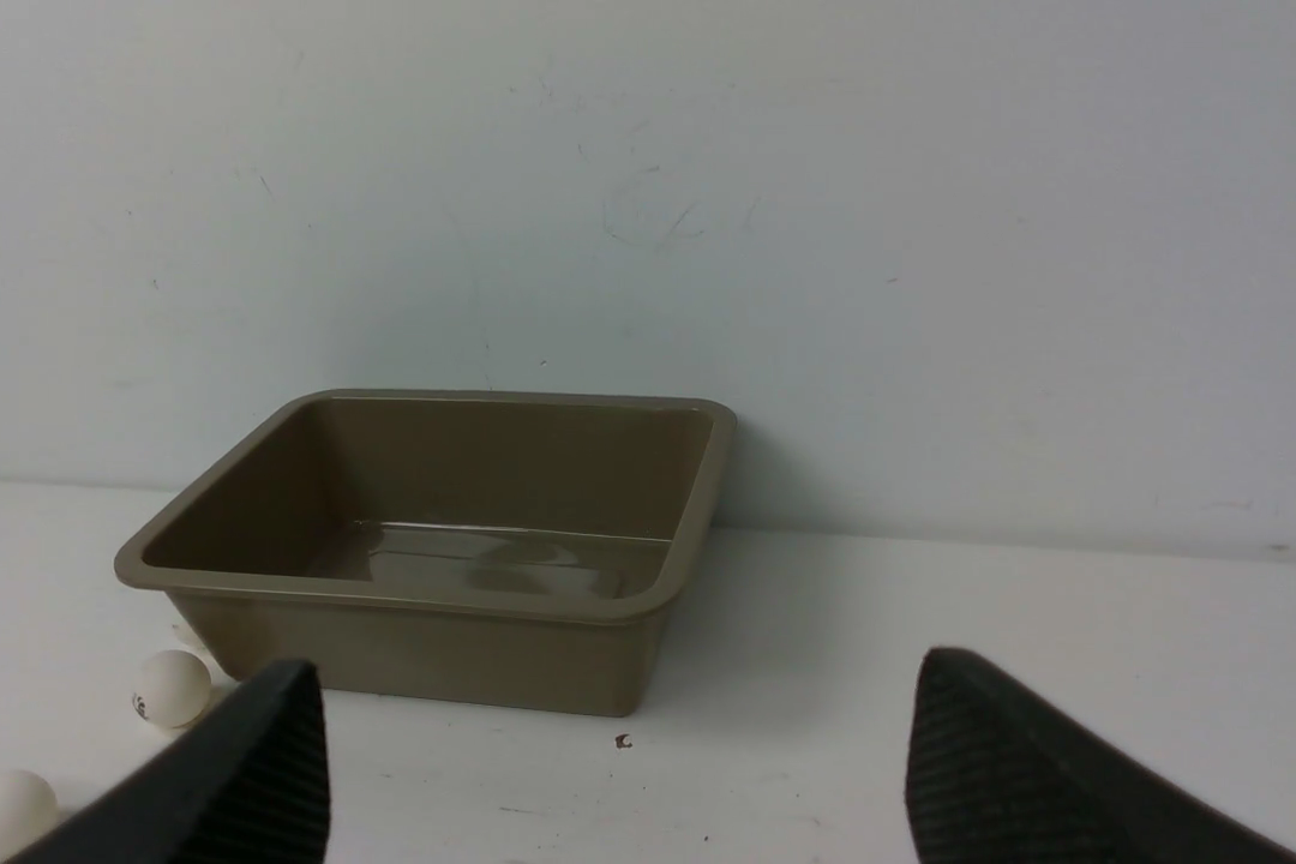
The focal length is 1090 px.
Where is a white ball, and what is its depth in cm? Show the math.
Position in the image: (169, 697)
Opposite edges: (162, 727), (184, 652)
Size in the image = sqrt((184 - 162)**2 + (727 - 652)**2) = 78 px
Physical size ~ 3.9 cm
Distance = focal length * physical size / size in the image = 1090 * 3.9 / 78 = 54.5 cm
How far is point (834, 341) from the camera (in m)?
0.64
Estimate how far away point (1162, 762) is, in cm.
50.4
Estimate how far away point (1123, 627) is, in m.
0.59
